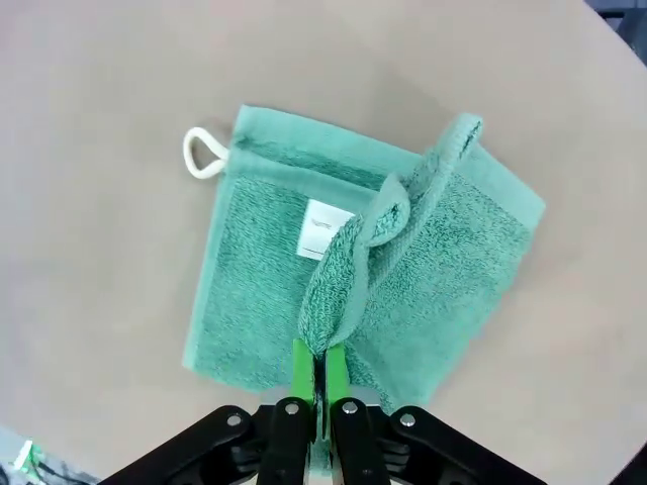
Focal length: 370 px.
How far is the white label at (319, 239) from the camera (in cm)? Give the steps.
True span: about 3.2 cm
Edge pixels: (313, 259), (331, 206)
Apparent span = sqrt((331 - 313)^2 + (259 - 206)^2) = 56 px
Depth = focal length * true span / apparent span = 370 * 3.2 / 56 = 21.1 cm
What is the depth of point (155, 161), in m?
0.197
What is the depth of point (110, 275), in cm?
22.0
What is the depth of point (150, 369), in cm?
24.8
